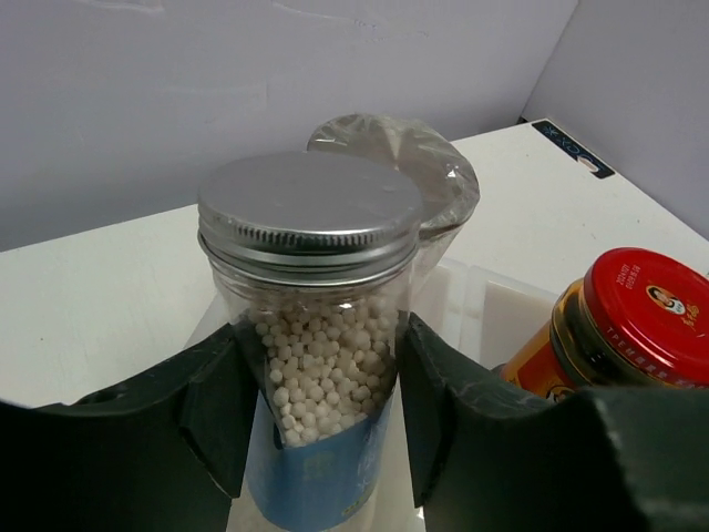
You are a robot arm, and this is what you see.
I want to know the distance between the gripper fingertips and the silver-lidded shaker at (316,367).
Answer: 3.6 cm
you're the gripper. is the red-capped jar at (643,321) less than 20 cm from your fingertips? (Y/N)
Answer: Y
